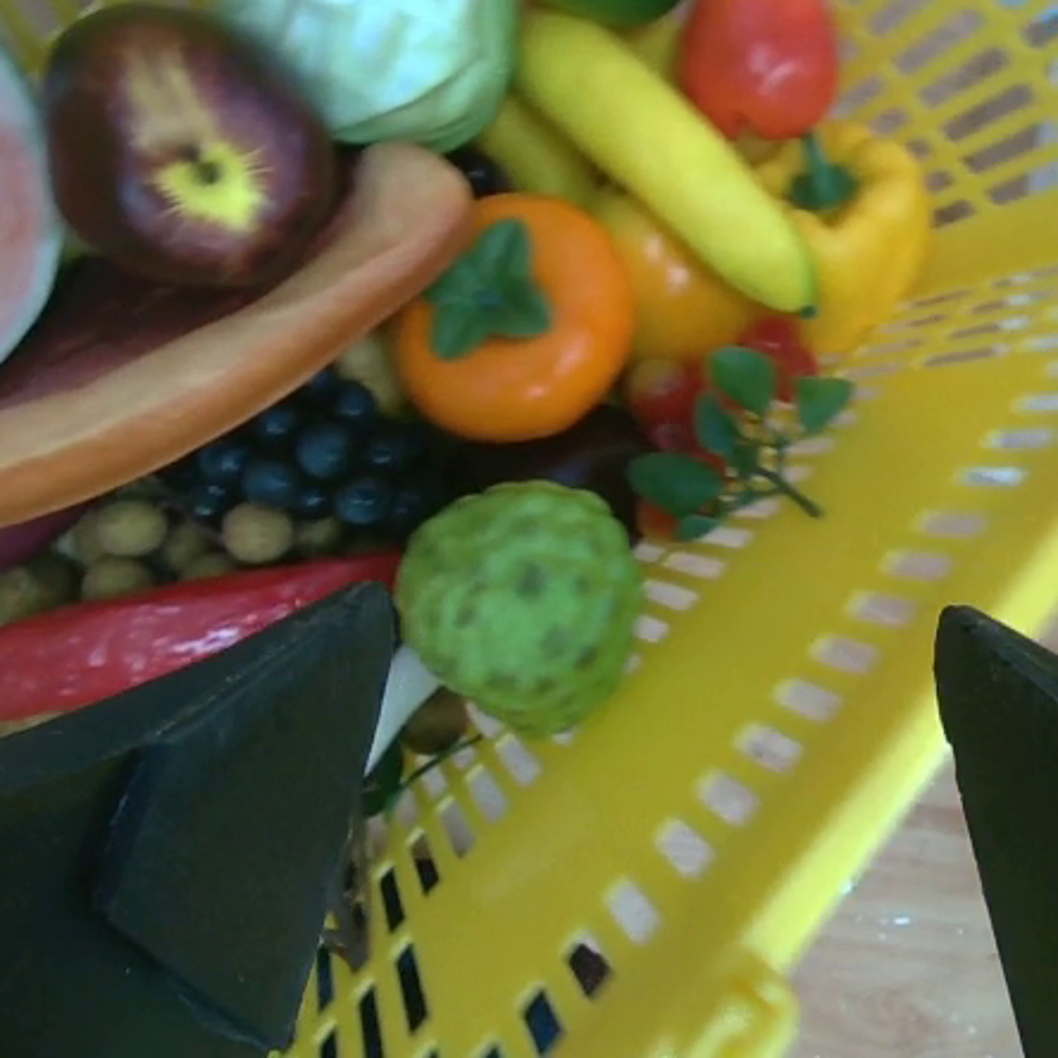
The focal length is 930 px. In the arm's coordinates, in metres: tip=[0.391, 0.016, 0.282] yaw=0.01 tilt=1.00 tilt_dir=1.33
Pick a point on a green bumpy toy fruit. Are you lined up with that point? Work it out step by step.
Green bumpy toy fruit: pixel (518, 594)
Going straight down, the gripper lands at: (509, 589)
Offset right in the picture ≈ 0.003 m
Offset up in the picture ≈ -0.002 m
Picture right, in the arm's axes = (cos(yaw), sin(yaw)) = (cos(0.01), sin(0.01)) = (1.000, 0.010)
Picture up, in the arm's axes = (-sin(yaw), cos(yaw)) = (-0.010, 1.000)
Move = offset right × picture right + offset up × picture up = 0.003 × (1.000, 0.010) + (-0.002) × (-0.010, 1.000) = (0.003, -0.002) m
Target = tip + move = (0.391, 0.016) + (0.003, -0.002) = (0.394, 0.014) m
Distance to move = √(0.003² + (-0.002)²) = 0.004 m
Lined up (within 0.02 m)? 0.004 < 0.02, so yes
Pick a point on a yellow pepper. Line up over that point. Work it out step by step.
Yellow pepper: pixel (851, 187)
Going straight down, the gripper lands at: (509, 589)
Offset right in the picture ≈ 0.129 m
Offset up in the picture ≈ 0.150 m
Picture right, in the arm's axes = (cos(yaw), sin(yaw)) = (cos(0.01), sin(0.01)) = (1.000, 0.010)
Picture up, in the arm's axes = (-sin(yaw), cos(yaw)) = (-0.010, 1.000)
Move = offset right × picture right + offset up × picture up = 0.129 × (1.000, 0.010) + 0.150 × (-0.010, 1.000) = (0.128, 0.151) m
Target = tip + move = (0.391, 0.016) + (0.128, 0.151) = (0.519, 0.167) m
Distance to move = √(0.128² + 0.151²) = 0.198 m
Lined up before moving (within 0.02 m)? 0.198 ≥ 0.02, so no
